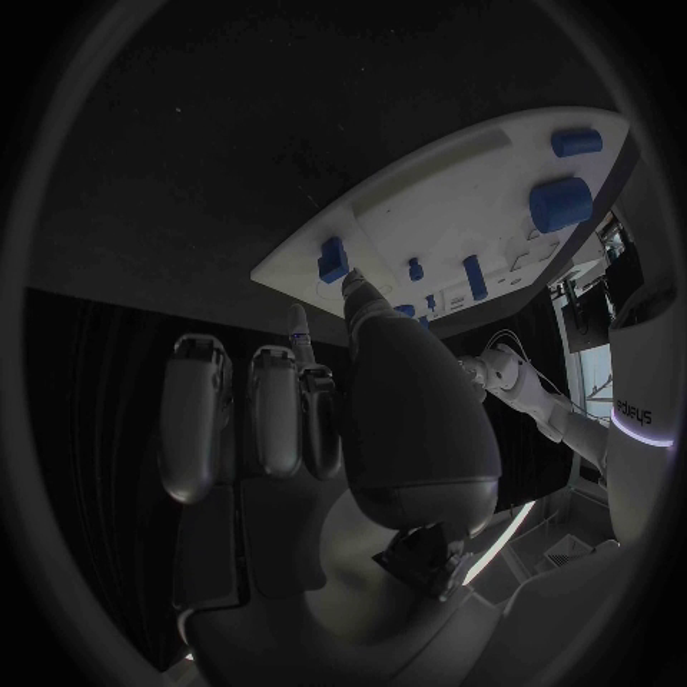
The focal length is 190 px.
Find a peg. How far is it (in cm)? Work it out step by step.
Location: (332, 261)
Edge pixels: (318, 263), (345, 256)
Span in pixels = √((345 - 318)² + (263 - 256)²) = 28 px
Physical span ≈ 2.2 cm
Depth = focal length · physical span / span in pixels = 190 · 2.2 / 28 = 14.9 cm
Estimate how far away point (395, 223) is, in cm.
12.3
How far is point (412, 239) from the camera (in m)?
0.140
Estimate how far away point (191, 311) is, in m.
0.210
